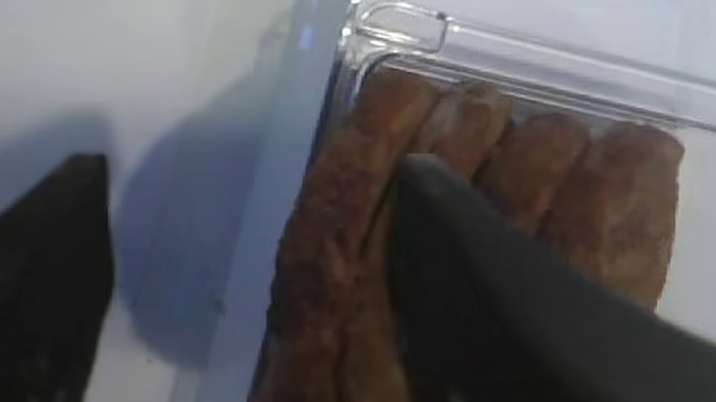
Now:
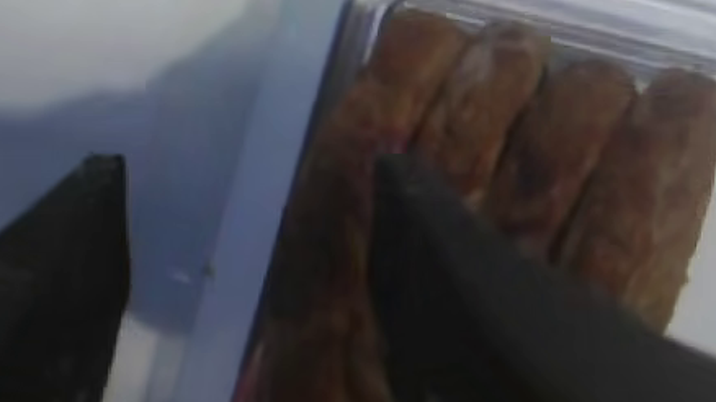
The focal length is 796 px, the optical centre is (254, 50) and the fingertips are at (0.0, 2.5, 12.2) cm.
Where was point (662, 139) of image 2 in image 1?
[610, 182]
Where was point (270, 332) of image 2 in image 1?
[273, 357]
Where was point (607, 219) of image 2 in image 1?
[560, 253]
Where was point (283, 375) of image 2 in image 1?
[283, 387]
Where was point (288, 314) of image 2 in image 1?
[284, 331]
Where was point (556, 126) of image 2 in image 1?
[514, 171]
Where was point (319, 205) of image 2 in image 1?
[309, 237]
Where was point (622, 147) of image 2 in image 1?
[573, 189]
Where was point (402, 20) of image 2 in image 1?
[381, 77]
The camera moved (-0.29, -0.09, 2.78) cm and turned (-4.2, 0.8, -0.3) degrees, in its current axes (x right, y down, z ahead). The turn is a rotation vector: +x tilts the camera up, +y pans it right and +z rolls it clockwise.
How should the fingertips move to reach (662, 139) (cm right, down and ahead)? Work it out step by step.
Same point in image 1: (610, 182)
Lens distortion: small
With the camera's turn undone = (610, 182) rotated by (4.2, -0.8, 0.3) degrees = (593, 124)
Shift in x = 593 - 662 = -69 px
Pixels from centre = 593 - 254 = 339 px
Depth = (focal length * move right - pixels from centre * move ahead) / shift = (796 * (-0.29) - 339 * 2.78) / (-69) = (-230.84 - 942.42) / (-69) = -1173.26 / (-69) = 17.0 cm
Right of the camera = (x - centre x) * depth / focal length = (662 - 254) * 17.0 / 796 = 8.7 cm
Down from the camera = (y - centre y) * depth / focal length = (139 - 50) * 17.0 / 796 = 1.9 cm
From the fingertips = (right, down, depth) - fingertips = (8.7, 1.9, 17.0) - (0.0, 2.5, 12.2) = (8.7, -0.6, 4.8) cm
Would the fingertips close on that exact spot? no
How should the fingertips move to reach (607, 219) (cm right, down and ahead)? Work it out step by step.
Same point in image 1: (560, 253)
Lens distortion: small
With the camera's turn undone = (560, 253) rotated by (4.2, -0.8, 0.3) degrees = (542, 193)
Shift in x = 542 - 607 = -65 px
Pixels from centre = 542 - 254 = 288 px
Depth = (focal length * move right - pixels from centre * move ahead) / shift = (796 * (-0.29) - 288 * 2.78) / (-65) = (-230.84 - 800.64) / (-65) = -1031.48 / (-65) = 15.9 cm
Right of the camera = (x - centre x) * depth / focal length = (607 - 254) * 15.9 / 796 = 7.1 cm
Down from the camera = (y - centre y) * depth / focal length = (219 - 50) * 15.9 / 796 = 3.4 cm
From the fingertips = (right, down, depth) - fingertips = (7.1, 3.4, 15.9) - (0.0, 2.5, 12.2) = (7.1, 0.9, 3.7) cm
Would the fingertips close on that exact spot? no
